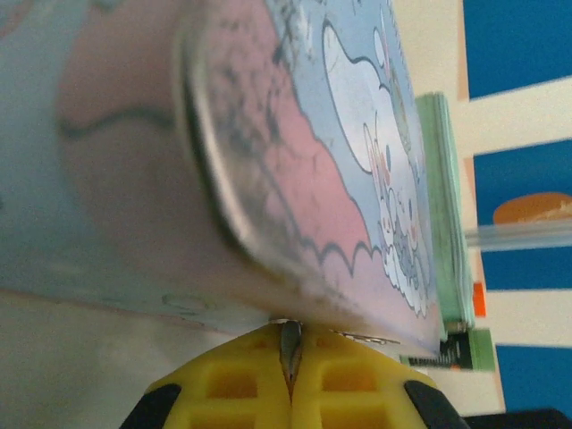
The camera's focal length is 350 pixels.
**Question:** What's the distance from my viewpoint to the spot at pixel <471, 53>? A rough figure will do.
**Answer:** ~47cm.

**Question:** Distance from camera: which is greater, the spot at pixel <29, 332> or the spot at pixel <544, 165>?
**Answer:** The spot at pixel <544, 165>.

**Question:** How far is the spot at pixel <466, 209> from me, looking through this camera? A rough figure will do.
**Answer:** ~75cm.

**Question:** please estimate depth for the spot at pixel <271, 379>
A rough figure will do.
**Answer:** ~7cm.

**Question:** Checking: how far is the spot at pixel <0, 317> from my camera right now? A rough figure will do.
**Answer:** ~7cm.

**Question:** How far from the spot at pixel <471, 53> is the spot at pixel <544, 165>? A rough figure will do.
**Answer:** ~29cm.

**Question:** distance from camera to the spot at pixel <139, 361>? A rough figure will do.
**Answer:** ~10cm.

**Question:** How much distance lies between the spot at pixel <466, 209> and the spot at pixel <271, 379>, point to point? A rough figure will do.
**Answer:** ~79cm.

